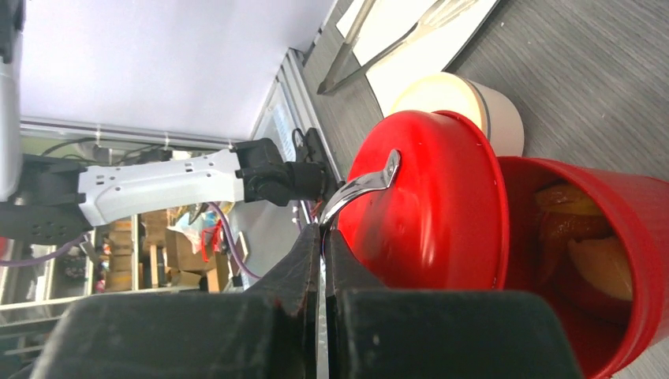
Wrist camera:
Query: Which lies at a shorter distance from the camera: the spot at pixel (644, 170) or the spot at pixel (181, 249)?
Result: the spot at pixel (644, 170)
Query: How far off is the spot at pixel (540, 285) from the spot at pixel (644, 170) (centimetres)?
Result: ~11 centimetres
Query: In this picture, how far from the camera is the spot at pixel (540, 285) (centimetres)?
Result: ~26 centimetres
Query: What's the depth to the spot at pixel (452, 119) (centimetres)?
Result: ~12 centimetres
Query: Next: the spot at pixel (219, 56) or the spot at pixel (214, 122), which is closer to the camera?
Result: the spot at pixel (219, 56)
